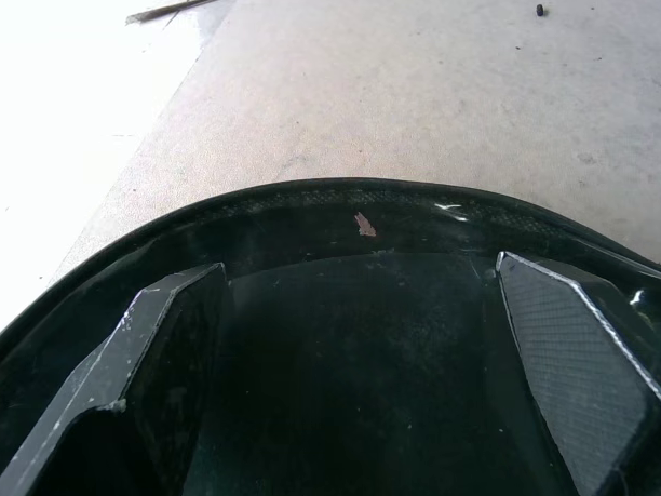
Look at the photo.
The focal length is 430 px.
### Report the depth value at the spot at pixel (53, 193).
13.7 centimetres.

### For this image, determine the depth of the spot at pixel (340, 14).
19.7 centimetres.

### what is distance between the spot at pixel (223, 184) and the spot at pixel (615, 384)
11.1 centimetres.

### Which has more distance from the camera: the spot at pixel (615, 384) or the spot at pixel (578, 88)?
The spot at pixel (578, 88).

